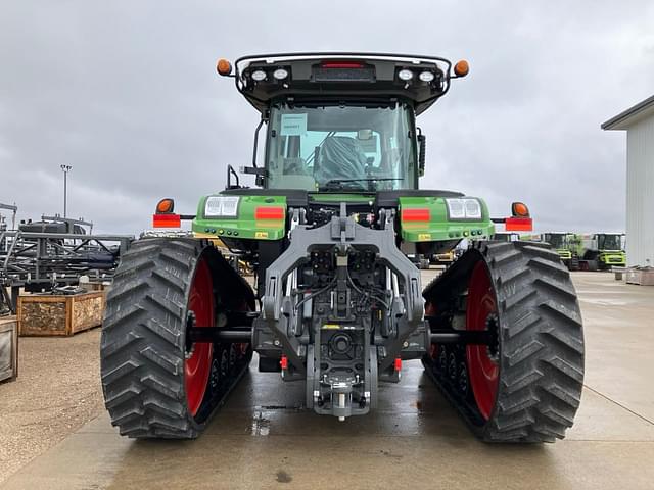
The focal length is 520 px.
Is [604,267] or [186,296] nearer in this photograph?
[186,296]

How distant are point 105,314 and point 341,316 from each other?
1.51 meters

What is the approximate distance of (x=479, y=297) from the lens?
182 inches

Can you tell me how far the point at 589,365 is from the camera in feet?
22.0

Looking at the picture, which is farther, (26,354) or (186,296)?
(26,354)

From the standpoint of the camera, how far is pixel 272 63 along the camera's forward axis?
14.3 ft

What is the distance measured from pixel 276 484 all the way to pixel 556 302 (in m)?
2.07

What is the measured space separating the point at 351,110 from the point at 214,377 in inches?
105

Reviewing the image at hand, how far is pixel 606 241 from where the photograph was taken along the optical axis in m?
40.4

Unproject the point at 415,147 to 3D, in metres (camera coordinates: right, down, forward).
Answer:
(0.80, -0.88, 4.68)

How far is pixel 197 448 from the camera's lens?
362 centimetres

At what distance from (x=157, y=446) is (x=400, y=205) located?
2420mm

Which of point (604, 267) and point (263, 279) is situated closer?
point (263, 279)

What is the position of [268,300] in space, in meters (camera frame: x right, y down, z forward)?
(-0.34, 0.32, 2.98)

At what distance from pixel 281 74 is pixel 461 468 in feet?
10.8

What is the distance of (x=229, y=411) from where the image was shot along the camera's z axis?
4535 millimetres

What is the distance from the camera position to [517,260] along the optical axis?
3434mm

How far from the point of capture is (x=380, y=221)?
3904mm

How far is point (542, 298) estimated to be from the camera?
328 centimetres

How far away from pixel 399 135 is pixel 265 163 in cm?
122

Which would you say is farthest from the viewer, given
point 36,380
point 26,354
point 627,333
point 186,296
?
point 627,333

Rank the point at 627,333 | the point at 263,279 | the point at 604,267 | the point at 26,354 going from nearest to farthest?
the point at 263,279 < the point at 26,354 < the point at 627,333 < the point at 604,267

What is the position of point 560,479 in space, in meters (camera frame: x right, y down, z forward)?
(1.45, 1.46, 3.23)
